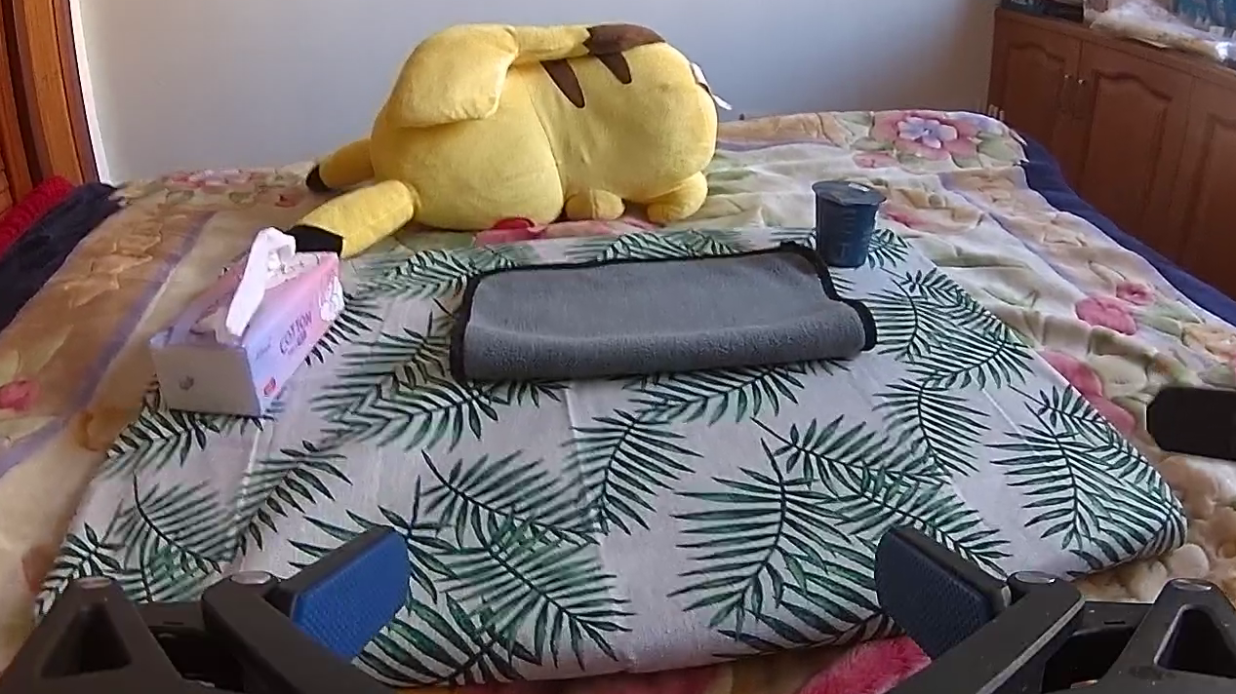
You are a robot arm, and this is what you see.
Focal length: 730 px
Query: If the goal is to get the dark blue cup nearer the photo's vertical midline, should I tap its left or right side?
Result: Right.
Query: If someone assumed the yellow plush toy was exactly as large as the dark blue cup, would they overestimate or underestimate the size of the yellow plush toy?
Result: Underestimate.
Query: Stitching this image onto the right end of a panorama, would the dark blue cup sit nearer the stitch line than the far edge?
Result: No.
